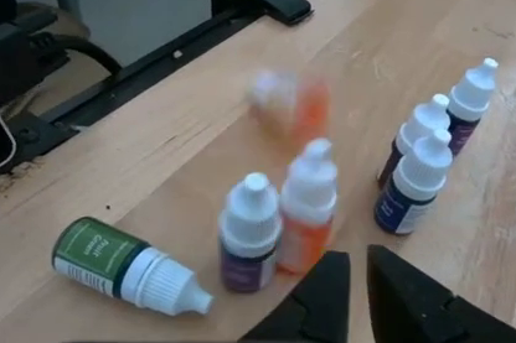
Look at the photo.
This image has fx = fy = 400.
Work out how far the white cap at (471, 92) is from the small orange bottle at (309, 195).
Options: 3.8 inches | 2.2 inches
3.8 inches
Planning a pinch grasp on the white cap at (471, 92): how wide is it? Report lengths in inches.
0.6 inches
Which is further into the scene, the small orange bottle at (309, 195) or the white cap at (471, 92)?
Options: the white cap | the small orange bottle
the white cap
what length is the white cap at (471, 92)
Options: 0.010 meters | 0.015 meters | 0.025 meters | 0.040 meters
0.025 meters
